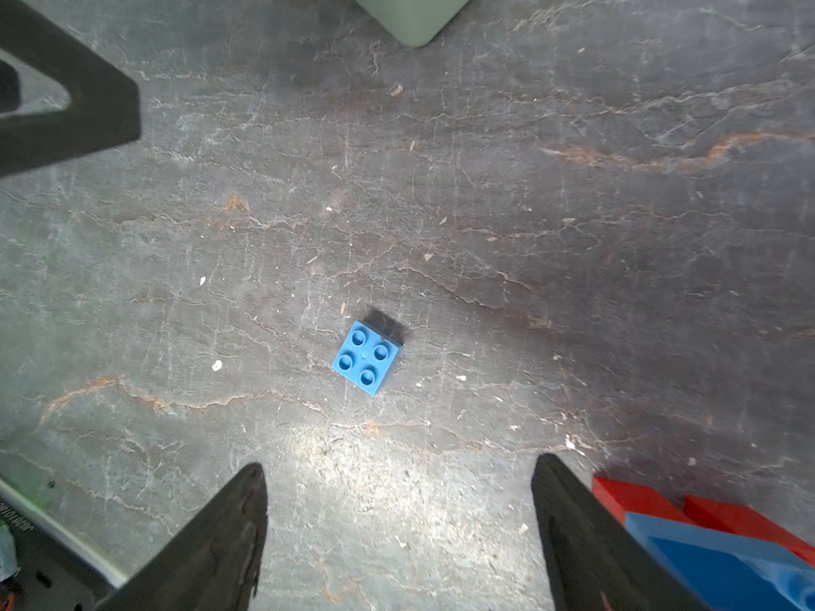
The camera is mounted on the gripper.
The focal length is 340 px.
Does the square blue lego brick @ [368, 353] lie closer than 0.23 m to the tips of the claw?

yep

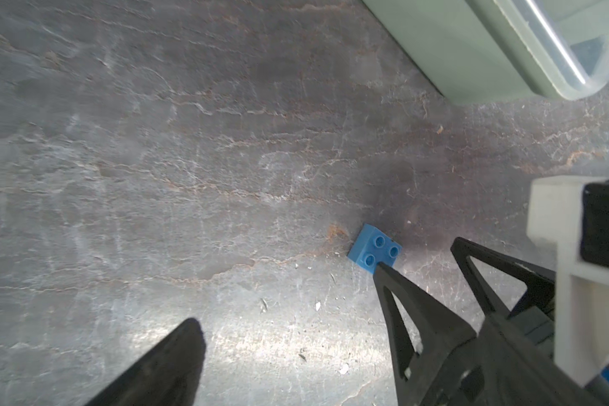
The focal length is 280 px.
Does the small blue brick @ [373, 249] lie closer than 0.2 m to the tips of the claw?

yep

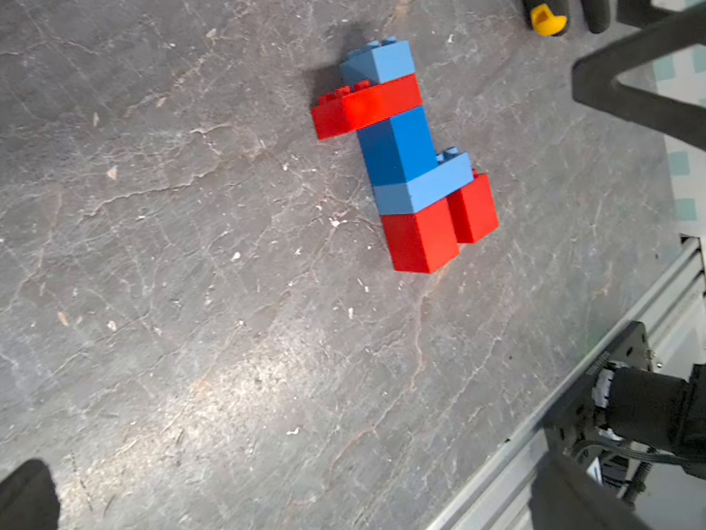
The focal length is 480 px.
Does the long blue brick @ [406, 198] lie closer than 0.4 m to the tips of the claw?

yep

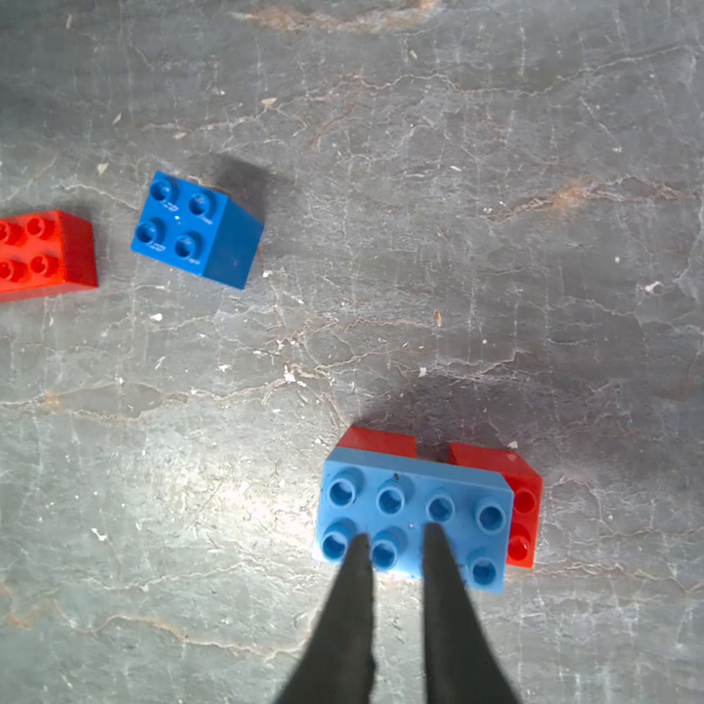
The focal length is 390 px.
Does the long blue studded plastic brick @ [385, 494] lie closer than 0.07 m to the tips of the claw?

yep

